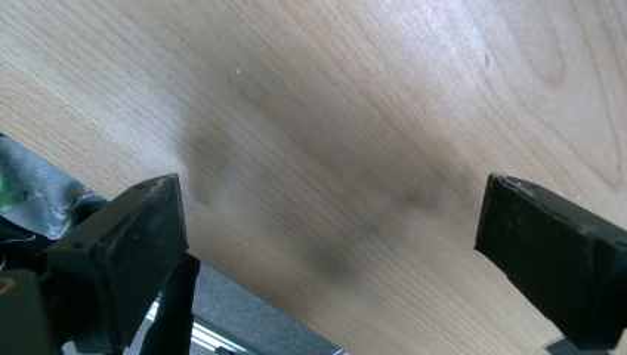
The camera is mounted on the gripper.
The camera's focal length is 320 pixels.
> How far from the camera would you say point x=598, y=122 is?
9.4 cm
> How far is point x=36, y=25 from where the picture was taken?
7.9 cm
> Determine whether point x=531, y=127 is located at a distance greater than 7 cm from the camera.
yes
> Could you estimate how far point x=431, y=107 is from the camera?
9.0 cm
> what is distance between point x=36, y=25 and point x=431, y=107
10.3 cm
